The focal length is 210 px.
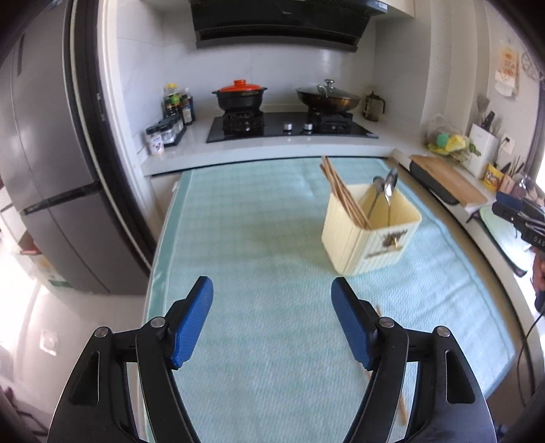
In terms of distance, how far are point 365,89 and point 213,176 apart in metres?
1.140

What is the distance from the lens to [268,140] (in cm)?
72.4

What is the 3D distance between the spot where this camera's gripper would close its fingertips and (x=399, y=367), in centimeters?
9.4

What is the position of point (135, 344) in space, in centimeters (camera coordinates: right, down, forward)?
(-5.7, 5.0, 6.5)

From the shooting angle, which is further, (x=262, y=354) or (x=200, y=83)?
(x=200, y=83)

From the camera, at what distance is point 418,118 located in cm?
75.6

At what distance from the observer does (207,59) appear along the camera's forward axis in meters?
0.828

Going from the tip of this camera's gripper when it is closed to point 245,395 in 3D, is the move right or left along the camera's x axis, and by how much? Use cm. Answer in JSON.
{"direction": "left", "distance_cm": 3.6}

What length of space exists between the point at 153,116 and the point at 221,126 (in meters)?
0.324

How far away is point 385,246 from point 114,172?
799 millimetres

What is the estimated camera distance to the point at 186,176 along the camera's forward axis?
654 mm

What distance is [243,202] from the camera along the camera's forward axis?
54.7 cm

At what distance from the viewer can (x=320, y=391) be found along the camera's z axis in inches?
8.98

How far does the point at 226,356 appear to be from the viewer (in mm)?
272

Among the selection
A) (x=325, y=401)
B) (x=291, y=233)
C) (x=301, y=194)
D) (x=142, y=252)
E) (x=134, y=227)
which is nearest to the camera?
(x=325, y=401)

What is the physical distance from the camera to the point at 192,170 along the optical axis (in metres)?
0.681

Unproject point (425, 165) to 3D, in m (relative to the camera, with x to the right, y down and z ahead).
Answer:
(0.567, -0.222, 0.595)

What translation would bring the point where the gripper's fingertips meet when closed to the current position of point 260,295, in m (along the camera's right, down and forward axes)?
(-0.017, 0.088, 0.223)

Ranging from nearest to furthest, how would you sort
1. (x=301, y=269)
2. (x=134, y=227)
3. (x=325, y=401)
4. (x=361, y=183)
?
(x=325, y=401), (x=301, y=269), (x=361, y=183), (x=134, y=227)

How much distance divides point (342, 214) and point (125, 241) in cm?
88.7

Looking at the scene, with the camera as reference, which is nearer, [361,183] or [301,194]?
[301,194]

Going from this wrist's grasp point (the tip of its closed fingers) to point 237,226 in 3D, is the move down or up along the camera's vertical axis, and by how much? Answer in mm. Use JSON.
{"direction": "up", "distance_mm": 33}

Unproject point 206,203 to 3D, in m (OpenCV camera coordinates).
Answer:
(-0.172, -0.061, 0.548)

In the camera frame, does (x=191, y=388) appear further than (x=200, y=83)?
No

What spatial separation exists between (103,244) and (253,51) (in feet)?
4.072

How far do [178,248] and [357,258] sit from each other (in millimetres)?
363

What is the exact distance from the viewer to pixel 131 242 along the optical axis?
0.787 meters
